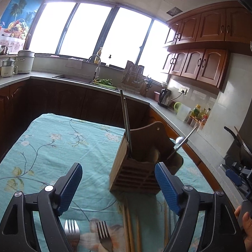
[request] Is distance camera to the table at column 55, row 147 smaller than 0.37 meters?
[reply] Yes
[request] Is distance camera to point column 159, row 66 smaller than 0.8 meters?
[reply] No
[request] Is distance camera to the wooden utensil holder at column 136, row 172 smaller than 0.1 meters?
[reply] No
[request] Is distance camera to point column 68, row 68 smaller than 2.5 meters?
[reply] Yes
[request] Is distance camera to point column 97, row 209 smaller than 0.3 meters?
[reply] Yes
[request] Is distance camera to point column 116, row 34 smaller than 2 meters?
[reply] Yes
